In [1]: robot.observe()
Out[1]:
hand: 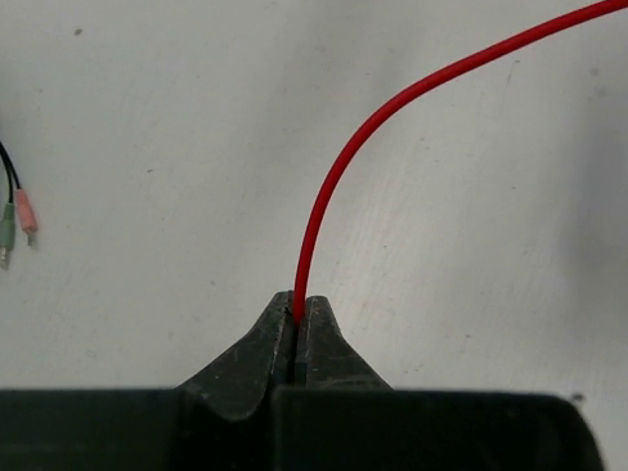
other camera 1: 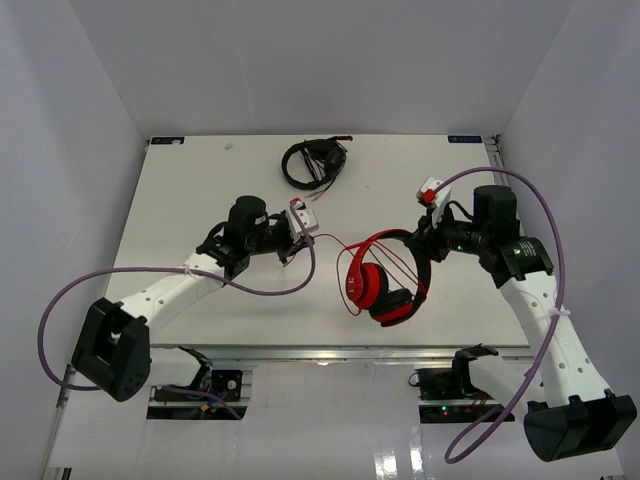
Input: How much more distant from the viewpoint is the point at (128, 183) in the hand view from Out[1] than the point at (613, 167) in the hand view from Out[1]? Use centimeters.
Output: 5.1 cm.
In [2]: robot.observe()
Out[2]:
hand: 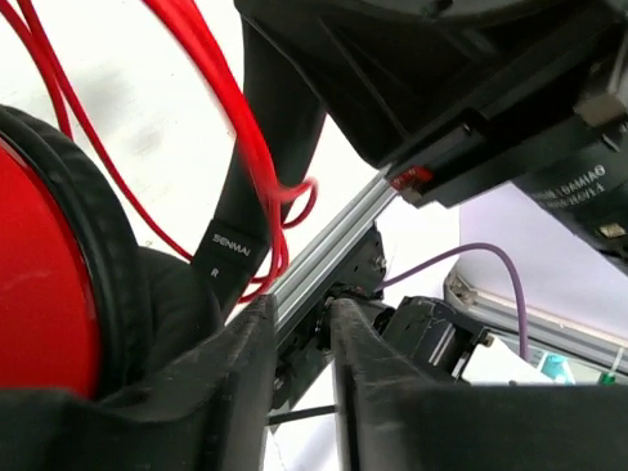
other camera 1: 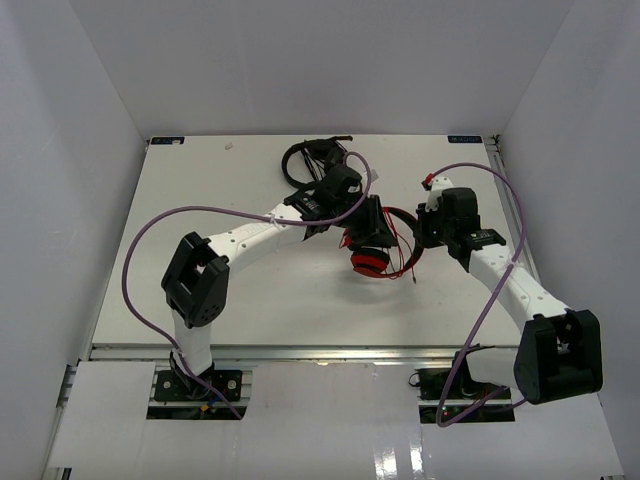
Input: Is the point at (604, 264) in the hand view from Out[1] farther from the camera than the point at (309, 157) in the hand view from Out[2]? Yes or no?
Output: Yes.
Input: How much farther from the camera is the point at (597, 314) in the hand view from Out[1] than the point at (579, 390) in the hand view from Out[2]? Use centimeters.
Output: 24.6 cm.
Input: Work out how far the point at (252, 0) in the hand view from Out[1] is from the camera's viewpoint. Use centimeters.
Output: 38.5 cm.
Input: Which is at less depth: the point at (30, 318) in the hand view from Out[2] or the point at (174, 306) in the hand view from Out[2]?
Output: The point at (30, 318) in the hand view from Out[2].
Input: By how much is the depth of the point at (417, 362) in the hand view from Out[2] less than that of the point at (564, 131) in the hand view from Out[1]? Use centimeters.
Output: 22.3 cm.
